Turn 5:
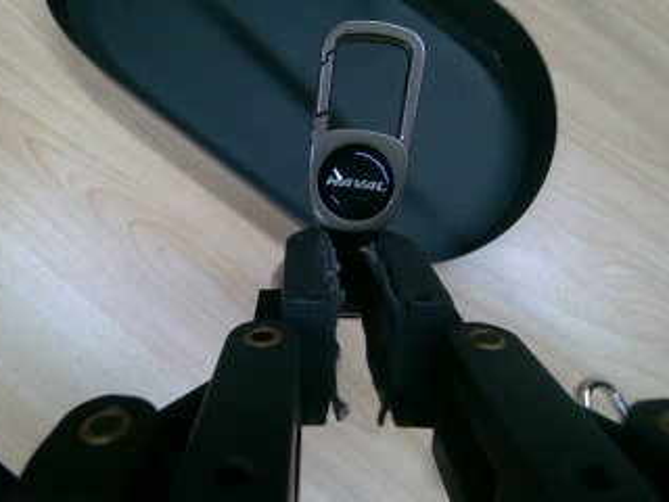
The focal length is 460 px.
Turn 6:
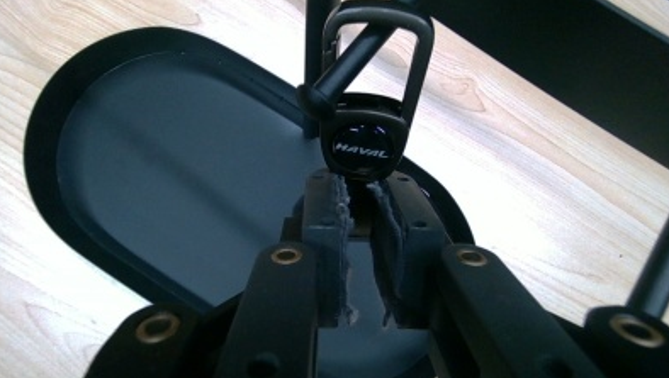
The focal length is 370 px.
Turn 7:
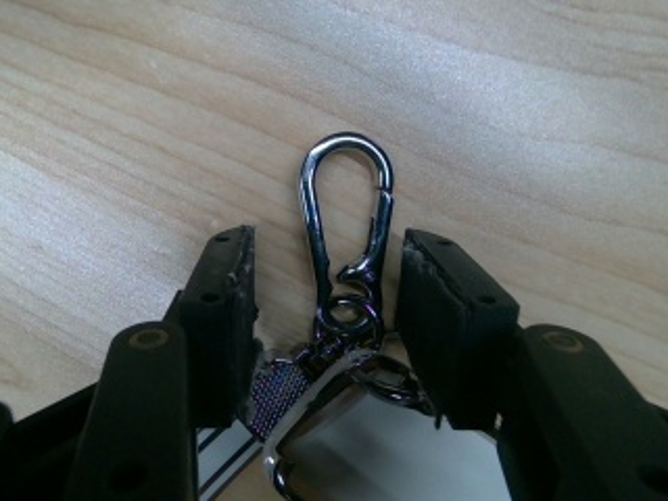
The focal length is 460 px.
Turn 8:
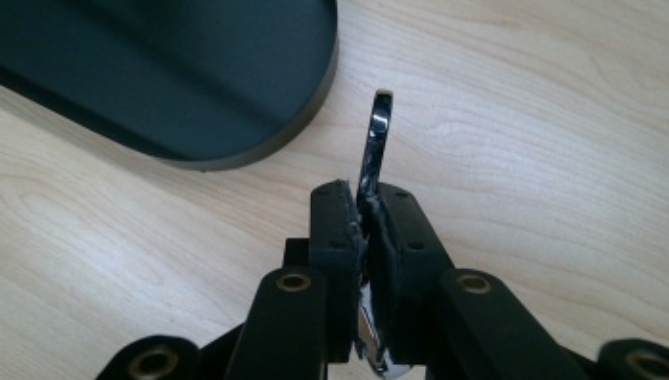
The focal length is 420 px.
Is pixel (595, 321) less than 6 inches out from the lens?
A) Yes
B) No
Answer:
B
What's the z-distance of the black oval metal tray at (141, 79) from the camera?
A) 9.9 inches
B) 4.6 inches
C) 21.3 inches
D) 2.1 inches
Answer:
A
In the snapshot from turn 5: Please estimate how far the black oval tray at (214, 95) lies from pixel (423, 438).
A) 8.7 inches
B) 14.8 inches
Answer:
A
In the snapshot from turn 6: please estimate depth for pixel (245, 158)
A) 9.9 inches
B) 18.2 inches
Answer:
A
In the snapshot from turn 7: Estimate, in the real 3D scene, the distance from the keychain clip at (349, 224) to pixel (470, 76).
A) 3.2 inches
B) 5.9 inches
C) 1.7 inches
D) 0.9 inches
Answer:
C
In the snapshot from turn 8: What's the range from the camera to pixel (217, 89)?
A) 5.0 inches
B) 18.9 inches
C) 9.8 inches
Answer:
C
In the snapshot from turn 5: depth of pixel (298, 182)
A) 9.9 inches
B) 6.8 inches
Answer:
A
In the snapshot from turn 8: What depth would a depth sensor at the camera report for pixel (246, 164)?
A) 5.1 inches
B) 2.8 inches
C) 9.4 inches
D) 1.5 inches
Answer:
C
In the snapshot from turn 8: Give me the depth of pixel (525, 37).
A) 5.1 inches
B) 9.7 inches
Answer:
B
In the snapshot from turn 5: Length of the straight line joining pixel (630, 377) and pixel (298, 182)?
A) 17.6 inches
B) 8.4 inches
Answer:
B
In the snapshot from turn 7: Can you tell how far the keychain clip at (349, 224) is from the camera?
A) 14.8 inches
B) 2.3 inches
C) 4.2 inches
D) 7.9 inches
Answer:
C
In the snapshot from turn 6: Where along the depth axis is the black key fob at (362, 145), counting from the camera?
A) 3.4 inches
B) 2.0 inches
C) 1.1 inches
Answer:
A
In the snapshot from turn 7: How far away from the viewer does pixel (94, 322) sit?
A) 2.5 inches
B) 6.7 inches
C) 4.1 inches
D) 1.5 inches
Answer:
C
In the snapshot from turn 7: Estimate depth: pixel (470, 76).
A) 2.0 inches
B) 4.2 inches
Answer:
B
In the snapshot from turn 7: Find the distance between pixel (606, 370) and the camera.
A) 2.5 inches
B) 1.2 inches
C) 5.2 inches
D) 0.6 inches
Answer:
A
